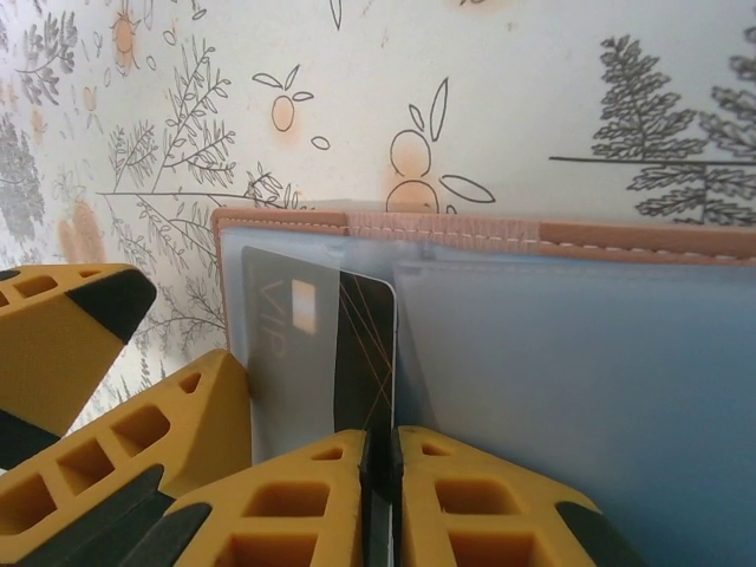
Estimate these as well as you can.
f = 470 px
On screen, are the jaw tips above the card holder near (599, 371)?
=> no
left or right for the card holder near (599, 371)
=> right
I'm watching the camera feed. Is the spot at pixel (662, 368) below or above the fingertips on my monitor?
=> above
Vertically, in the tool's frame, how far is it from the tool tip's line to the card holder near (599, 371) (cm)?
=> up by 2.9
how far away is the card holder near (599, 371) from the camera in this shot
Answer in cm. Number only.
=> 6.9
